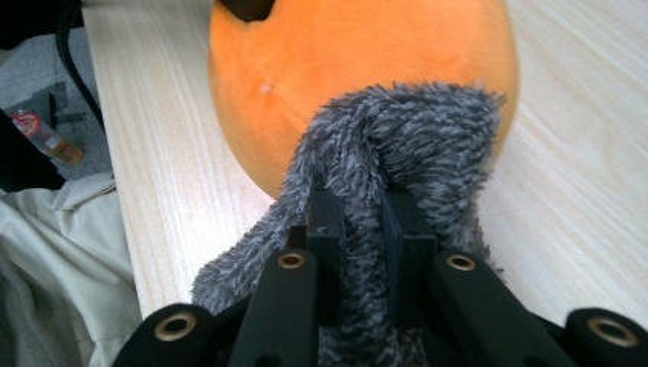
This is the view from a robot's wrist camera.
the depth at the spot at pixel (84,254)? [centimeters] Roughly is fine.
Roughly 27 centimeters
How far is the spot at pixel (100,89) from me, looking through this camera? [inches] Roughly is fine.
Roughly 9 inches
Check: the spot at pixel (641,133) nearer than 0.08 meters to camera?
No
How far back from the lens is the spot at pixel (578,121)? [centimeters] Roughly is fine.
Roughly 18 centimeters
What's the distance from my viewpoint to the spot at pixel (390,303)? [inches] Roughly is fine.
Roughly 3 inches
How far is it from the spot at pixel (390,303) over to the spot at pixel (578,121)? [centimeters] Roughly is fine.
Roughly 17 centimeters
